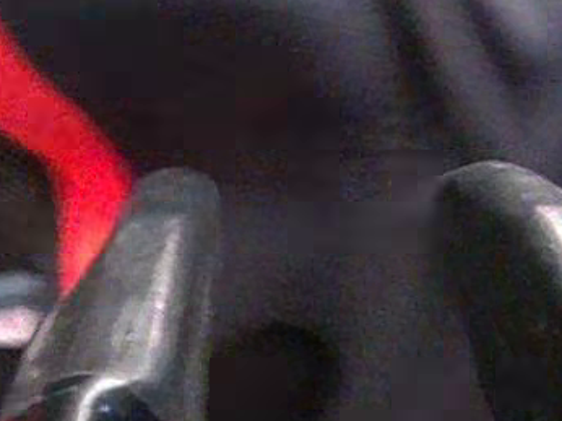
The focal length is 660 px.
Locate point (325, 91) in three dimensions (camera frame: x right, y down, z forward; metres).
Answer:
(0.007, -0.020, 0.109)

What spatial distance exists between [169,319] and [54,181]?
0.067m

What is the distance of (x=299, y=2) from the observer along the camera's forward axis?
10.2 centimetres

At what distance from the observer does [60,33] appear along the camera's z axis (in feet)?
0.310

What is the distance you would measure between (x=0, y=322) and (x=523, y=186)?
102mm

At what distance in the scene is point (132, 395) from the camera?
0.185 feet

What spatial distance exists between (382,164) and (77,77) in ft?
0.181

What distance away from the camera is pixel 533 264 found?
73 millimetres

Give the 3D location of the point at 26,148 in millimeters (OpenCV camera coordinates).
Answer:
(-44, -11, 110)

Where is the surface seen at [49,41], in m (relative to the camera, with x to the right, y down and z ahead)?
(-0.035, -0.025, 0.095)

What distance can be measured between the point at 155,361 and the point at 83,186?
0.203ft

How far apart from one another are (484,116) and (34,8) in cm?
8.0

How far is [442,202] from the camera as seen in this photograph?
101 millimetres

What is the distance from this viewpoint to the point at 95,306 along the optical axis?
0.063 metres

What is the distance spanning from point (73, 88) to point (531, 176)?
0.226 feet

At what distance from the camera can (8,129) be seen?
0.105 m

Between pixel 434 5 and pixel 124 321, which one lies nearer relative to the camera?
pixel 124 321

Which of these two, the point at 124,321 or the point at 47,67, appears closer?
the point at 124,321

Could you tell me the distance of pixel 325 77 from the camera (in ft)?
0.355

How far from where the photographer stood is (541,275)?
71 millimetres

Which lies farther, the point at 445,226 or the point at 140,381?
the point at 445,226
